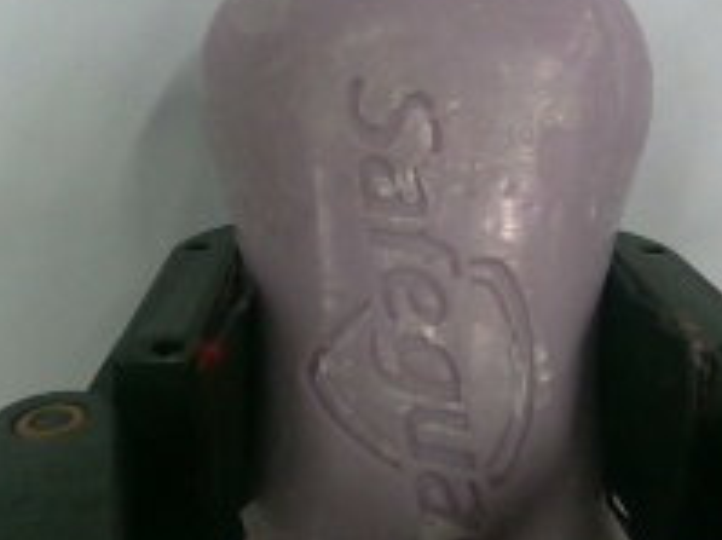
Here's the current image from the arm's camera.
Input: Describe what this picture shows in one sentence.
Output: A pale purple bar of soap with raised or engraved lettering sits between two dark gripper jaws in front of a plain pale surface.
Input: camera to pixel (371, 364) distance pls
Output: The photo places pixel (371, 364) at a depth of 2.9 in.
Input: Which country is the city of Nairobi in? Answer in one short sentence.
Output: Nairobi is in Kenya.
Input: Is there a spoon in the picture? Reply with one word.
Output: No
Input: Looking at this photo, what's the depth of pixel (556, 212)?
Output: The distance from the camera to pixel (556, 212) is 3.0 in.
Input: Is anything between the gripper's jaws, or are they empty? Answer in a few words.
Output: Something is between them
